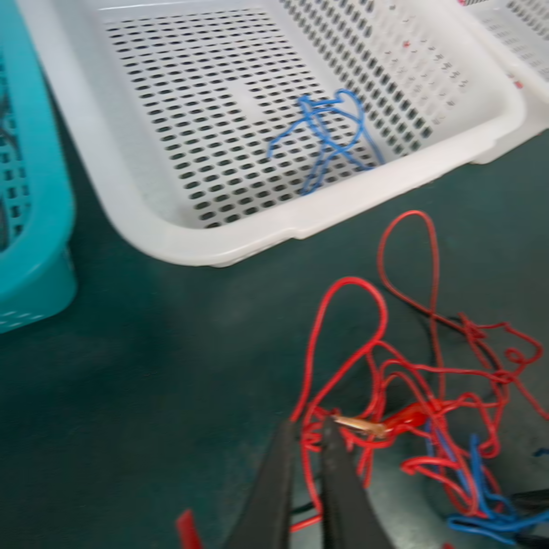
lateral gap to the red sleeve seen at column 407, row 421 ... Right: 6.6 centimetres.
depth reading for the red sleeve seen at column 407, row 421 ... 19.7 centimetres.
